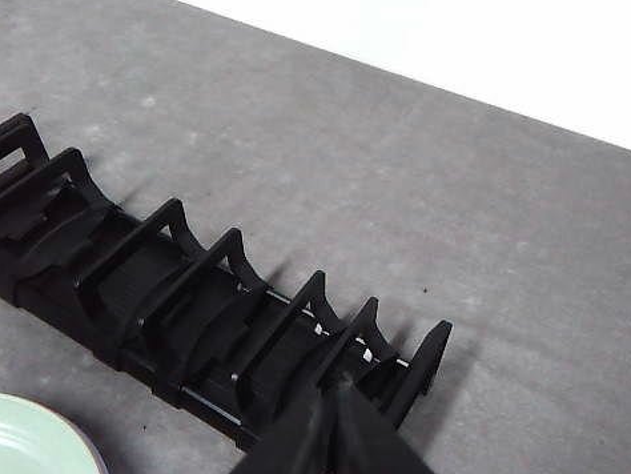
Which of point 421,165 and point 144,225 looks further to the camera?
point 421,165

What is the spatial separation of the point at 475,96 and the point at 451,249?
0.824 ft

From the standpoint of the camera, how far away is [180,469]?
0.394m

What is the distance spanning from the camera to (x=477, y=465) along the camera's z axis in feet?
1.319

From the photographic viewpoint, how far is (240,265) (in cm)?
45.5

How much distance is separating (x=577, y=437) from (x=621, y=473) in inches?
1.36

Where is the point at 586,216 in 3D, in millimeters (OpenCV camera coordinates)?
(260, -20, 575)

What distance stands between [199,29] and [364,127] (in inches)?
10.92

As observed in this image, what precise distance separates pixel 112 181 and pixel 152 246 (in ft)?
0.441

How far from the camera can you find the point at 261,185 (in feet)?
1.927

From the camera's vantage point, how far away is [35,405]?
38.2 centimetres

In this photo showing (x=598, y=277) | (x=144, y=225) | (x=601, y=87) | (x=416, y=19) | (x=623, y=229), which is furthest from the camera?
(x=416, y=19)

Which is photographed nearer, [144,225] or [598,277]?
[144,225]

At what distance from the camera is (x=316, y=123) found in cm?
66.0

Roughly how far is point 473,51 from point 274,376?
449mm

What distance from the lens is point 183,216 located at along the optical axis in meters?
0.466

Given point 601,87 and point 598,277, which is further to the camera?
point 601,87

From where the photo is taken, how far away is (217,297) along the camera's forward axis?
465 mm

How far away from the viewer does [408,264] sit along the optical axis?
525 mm

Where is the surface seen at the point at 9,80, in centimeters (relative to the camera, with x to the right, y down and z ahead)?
(-34.1, -17.4, 68.8)

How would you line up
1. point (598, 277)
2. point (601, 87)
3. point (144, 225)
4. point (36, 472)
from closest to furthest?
point (36, 472)
point (144, 225)
point (598, 277)
point (601, 87)

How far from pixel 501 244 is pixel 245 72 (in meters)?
0.367

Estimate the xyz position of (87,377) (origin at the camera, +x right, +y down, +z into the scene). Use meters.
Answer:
(-0.166, 0.102, 0.437)
